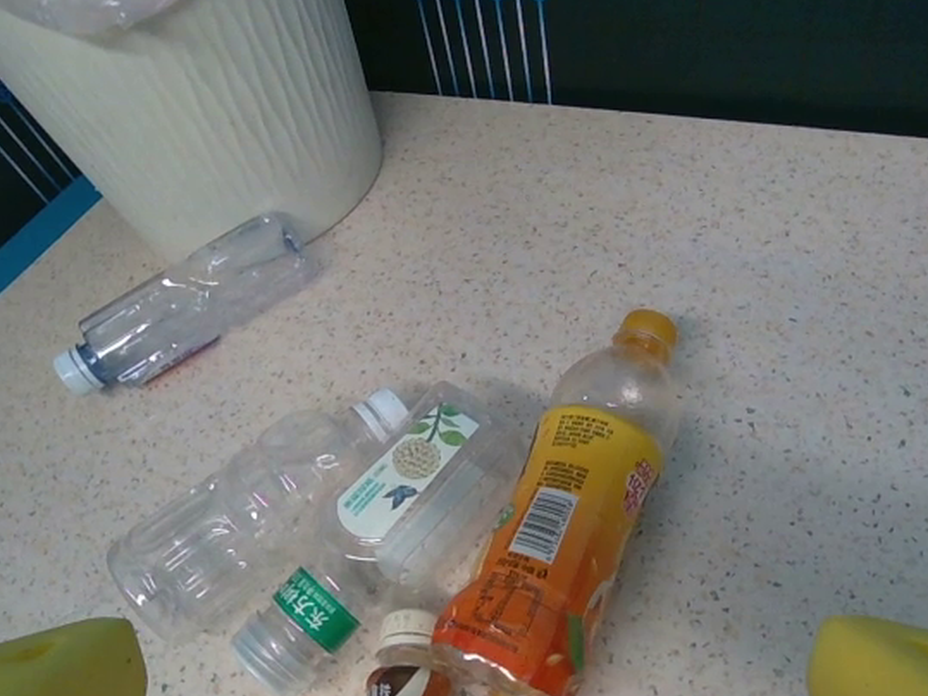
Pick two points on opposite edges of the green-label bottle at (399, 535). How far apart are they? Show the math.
True span ≈ 15.8 cm
Edge pixels: (262, 681), (507, 422)
Apparent span = √((507 − 262)² + (681 − 422)²) = 357 px
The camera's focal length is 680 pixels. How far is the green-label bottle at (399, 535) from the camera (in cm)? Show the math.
Distance from the camera = focal length × true span ÷ apparent span = 680 × 15.8 ÷ 357 = 30.1 cm
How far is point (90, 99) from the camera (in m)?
0.40
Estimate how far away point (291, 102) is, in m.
0.44
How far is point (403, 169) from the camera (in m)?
0.55
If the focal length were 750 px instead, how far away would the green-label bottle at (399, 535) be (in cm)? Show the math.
Distance from the camera = focal length × true span ÷ apparent span = 750 × 15.8 ÷ 357 = 33.2 cm
